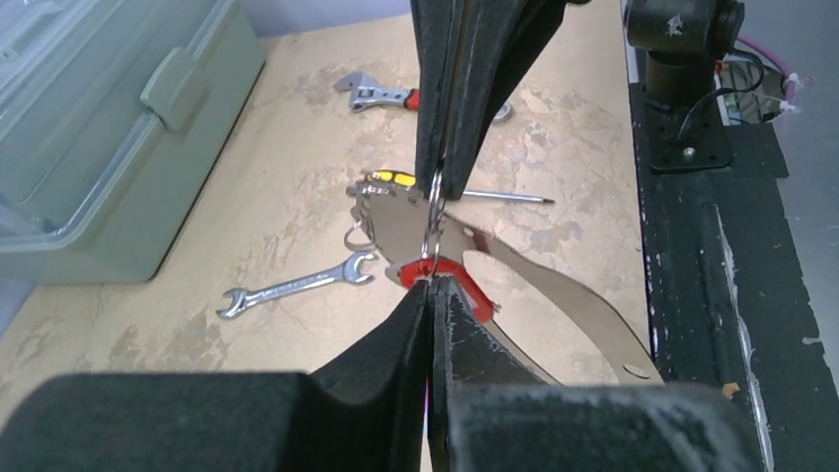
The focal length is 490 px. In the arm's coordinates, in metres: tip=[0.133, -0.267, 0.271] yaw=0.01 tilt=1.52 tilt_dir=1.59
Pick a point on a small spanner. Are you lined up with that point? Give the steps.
Small spanner: at (344, 273)
Spot straight below the gripper: (548, 457)
Gap right in the picture: about -0.179 m
Gap up in the picture: about 0.173 m
Picture right, in the arm's axes = (cos(yaw), sin(yaw)) = (cos(0.01), sin(0.01)) = (1.000, 0.010)
Picture up, in the arm's axes = (-sin(yaw), cos(yaw)) = (-0.010, 1.000)
Move = gap right * picture right + gap up * picture up = -0.179 * (1.000, 0.010) + 0.173 * (-0.010, 1.000) = (-0.181, 0.171) m
Target = tip + move = (0.133, -0.267) + (-0.181, 0.171) = (-0.048, -0.096) m
Length of the move = sqrt((-0.181)^2 + 0.171^2) = 0.249 m
Lined up (within 0.02 m)? 0.249 >= 0.02, so no
